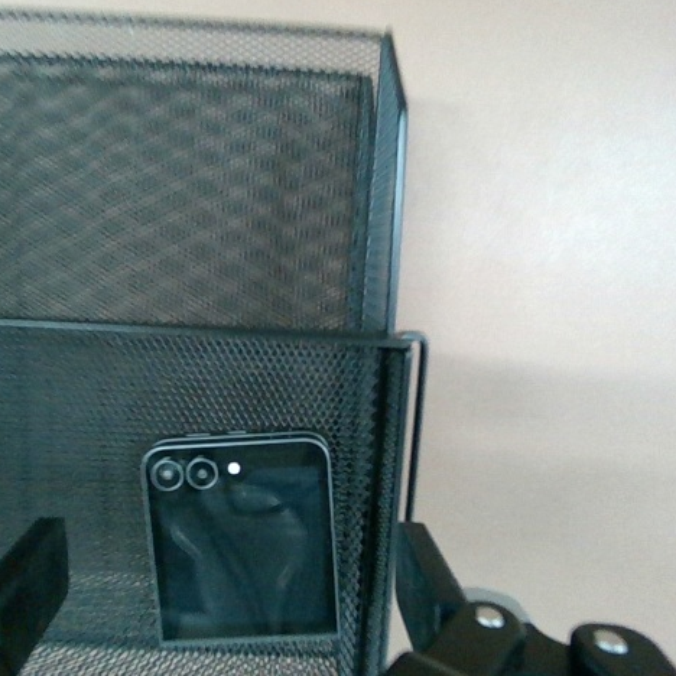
wrist camera vertical offset from the gripper's centerline to the folded phone
I need it in cm.

down 2.6 centimetres

What's the forward offset of the folded phone from the fingertips along the tool axis? I need it in cm.

approximately 4.7 centimetres

